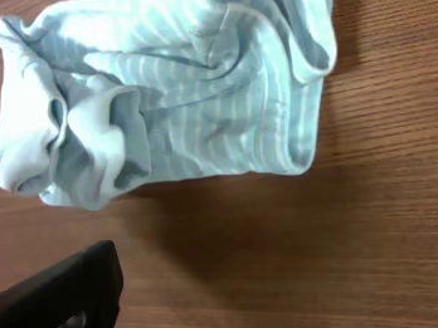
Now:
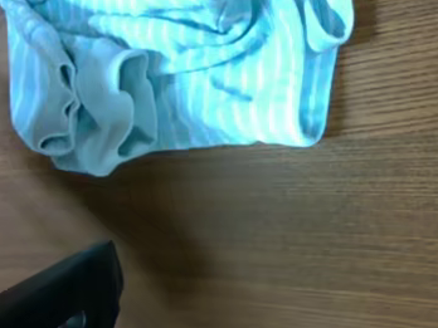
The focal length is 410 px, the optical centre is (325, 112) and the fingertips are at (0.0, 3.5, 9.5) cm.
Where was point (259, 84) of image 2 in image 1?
[248, 116]
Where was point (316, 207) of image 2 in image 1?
[310, 233]
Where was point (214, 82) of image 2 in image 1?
[205, 115]
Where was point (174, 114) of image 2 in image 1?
[168, 147]
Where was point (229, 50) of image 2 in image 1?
[219, 84]
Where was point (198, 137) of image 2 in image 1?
[191, 168]
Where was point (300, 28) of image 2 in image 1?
[285, 61]
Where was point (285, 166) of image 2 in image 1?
[278, 193]
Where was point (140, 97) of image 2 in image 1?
[132, 131]
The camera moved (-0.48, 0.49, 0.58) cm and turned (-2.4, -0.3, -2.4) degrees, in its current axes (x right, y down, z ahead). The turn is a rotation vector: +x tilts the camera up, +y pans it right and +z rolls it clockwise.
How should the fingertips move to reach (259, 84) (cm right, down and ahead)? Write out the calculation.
In image 1: (248, 116)
Lens distortion: small, but there's too little parallax to triangulate reliably
Depth: about 19.5 cm
Right of the camera = (x - centre x) * depth / focal length = (259 - 325) * 19.5 / 410 = -3.1 cm
Down from the camera = (y - centre y) * depth / focal length = (84 - 112) * 19.5 / 410 = -1.3 cm
Offset = (right, down, depth) - fingertips = (-3.1, -1.3, 19.5) - (0.0, 3.5, 9.5) = (-3.1, -4.8, 10.0) cm
Would the fingertips close on that exact spot? no
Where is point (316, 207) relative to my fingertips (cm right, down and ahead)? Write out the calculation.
In image 1: (310, 233)
Lens distortion: small
Corrected for the turn = (310, 233) rotated by (2.4, 0.3, 2.4) degrees = (308, 214)
Shift in x = 308 - 316 = -8 px, too small to triangulate
Depth: about 21.3 cm
Right of the camera = (x - centre x) * depth / focal length = (316 - 325) * 21.3 / 410 = -0.5 cm
Down from the camera = (y - centre y) * depth / focal length = (207 - 112) * 21.3 / 410 = 4.9 cm
Offset = (right, down, depth) - fingertips = (-0.5, 4.9, 21.3) - (0.0, 3.5, 9.5) = (-0.5, 1.4, 11.8) cm
Would the fingertips close on that exact spot? no
